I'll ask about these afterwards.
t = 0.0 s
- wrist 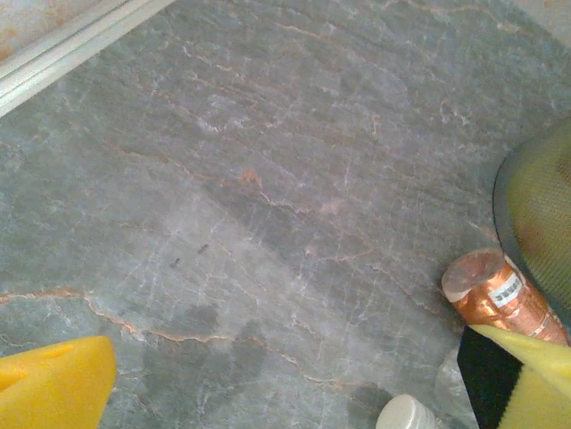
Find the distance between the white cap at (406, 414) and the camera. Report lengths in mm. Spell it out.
Two hundred thirty-seven millimetres.

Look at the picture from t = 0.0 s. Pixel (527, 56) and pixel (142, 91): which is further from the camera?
Pixel (527, 56).

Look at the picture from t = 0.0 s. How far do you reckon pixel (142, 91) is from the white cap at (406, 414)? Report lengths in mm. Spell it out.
Three hundred twenty-four millimetres.

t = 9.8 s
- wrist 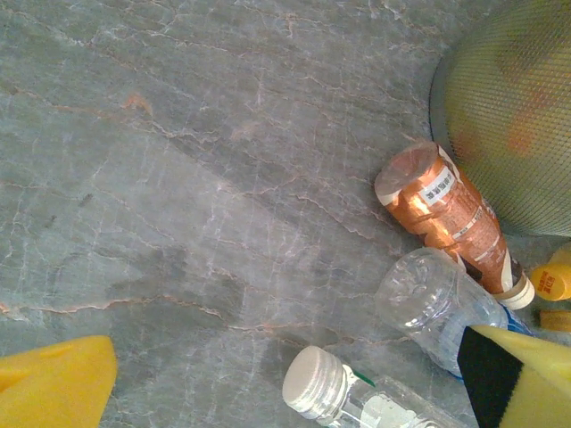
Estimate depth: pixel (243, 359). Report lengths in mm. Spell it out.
Two hundred forty millimetres.

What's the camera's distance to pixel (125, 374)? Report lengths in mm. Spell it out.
Two hundred sixteen millimetres.

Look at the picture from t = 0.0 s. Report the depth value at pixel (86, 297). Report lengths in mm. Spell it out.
Two hundred forty-eight millimetres.

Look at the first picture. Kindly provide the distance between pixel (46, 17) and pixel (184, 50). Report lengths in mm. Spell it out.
One hundred forty millimetres.

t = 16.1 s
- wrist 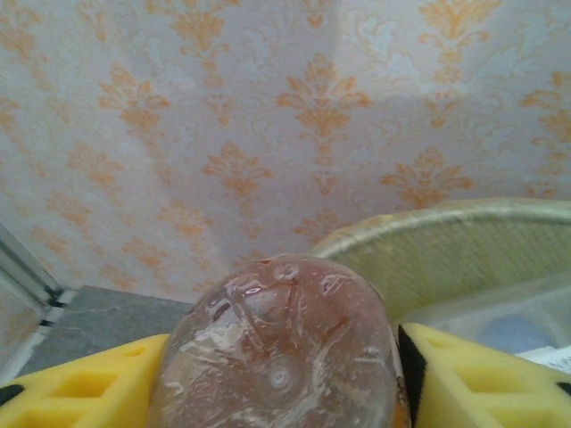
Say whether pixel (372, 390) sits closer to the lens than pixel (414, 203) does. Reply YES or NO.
YES.

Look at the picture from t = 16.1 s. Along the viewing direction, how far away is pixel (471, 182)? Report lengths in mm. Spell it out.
Two hundred thirty-eight millimetres.

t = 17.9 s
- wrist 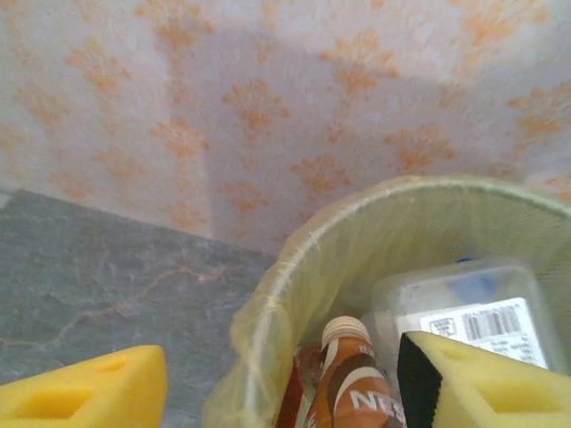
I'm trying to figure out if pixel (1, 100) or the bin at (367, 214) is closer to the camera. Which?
The bin at (367, 214).

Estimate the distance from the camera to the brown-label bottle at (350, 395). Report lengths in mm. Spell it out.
Two hundred eleven millimetres.

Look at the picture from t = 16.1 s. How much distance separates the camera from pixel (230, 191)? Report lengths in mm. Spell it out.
Three hundred one millimetres.

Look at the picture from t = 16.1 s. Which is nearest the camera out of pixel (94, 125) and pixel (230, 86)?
Pixel (230, 86).

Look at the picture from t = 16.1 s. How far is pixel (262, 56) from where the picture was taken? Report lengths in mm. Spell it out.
Two hundred twelve millimetres.

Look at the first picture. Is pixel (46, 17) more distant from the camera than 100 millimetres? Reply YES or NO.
YES.

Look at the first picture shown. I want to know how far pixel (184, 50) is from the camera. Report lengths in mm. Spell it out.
Three hundred twenty-three millimetres.

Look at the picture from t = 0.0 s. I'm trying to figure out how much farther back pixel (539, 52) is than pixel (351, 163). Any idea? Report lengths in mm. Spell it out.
One hundred ten millimetres.

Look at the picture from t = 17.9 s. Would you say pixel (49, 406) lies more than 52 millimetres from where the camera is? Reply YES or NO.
YES.

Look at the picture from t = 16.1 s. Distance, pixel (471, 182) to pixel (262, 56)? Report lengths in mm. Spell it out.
One hundred sixty-two millimetres.

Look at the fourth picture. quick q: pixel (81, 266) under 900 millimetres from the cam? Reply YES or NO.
YES.

